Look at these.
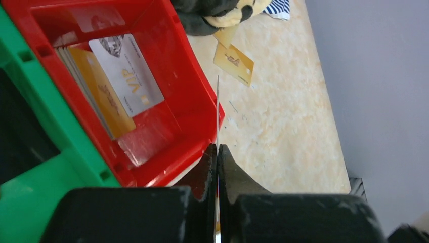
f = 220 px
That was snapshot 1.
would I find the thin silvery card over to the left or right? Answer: Left.
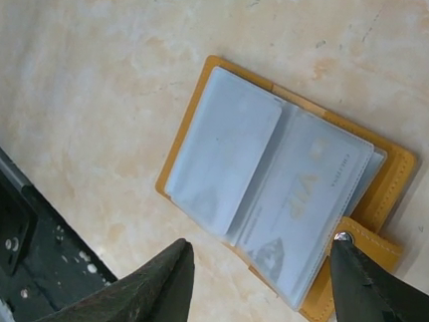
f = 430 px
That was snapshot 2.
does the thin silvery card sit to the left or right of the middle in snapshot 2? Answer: Right.
